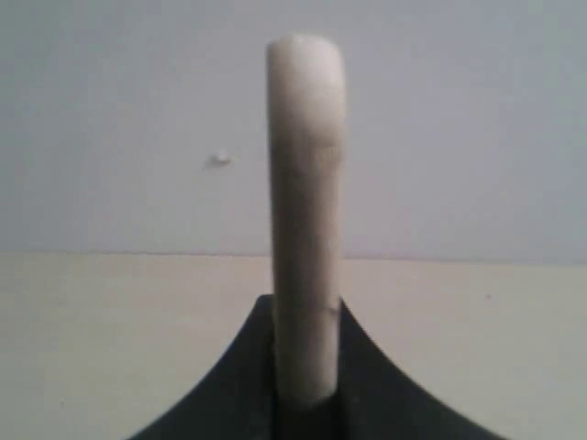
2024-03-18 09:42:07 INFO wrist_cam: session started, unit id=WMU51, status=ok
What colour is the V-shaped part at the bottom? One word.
Black
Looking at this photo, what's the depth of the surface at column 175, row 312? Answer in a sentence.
It's 46.4 cm away.
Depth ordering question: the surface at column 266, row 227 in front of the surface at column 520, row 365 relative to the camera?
No
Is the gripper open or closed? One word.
Closed
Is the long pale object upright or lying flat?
It looks upright.
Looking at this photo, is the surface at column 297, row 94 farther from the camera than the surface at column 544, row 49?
No
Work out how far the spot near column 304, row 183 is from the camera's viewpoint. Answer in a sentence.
That's 6.4 cm.
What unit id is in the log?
The unit id in the log is WMU51.
